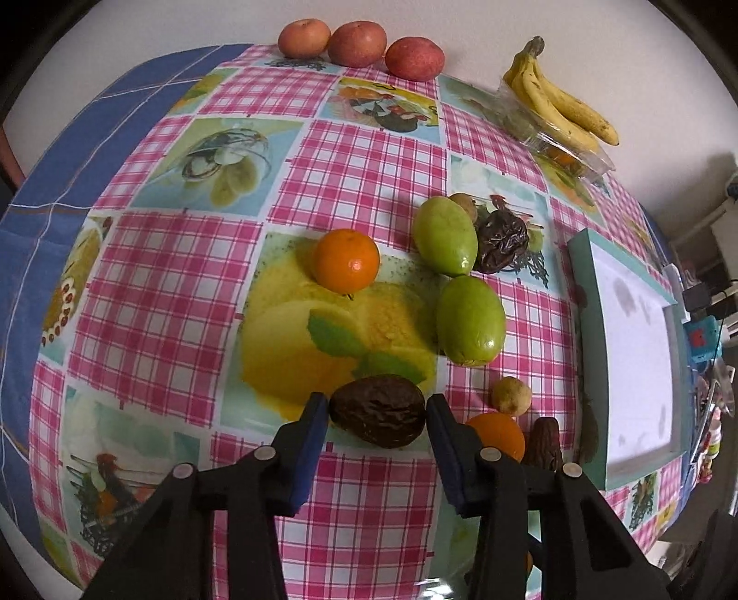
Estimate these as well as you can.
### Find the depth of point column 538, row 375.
about 6.6 inches

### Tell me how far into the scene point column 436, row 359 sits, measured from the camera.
about 6.0 inches

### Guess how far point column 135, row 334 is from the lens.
about 4.5 inches

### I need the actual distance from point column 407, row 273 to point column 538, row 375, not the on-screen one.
about 4.4 inches

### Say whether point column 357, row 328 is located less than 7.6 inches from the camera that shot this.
yes

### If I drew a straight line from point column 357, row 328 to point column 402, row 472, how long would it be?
about 3.1 inches

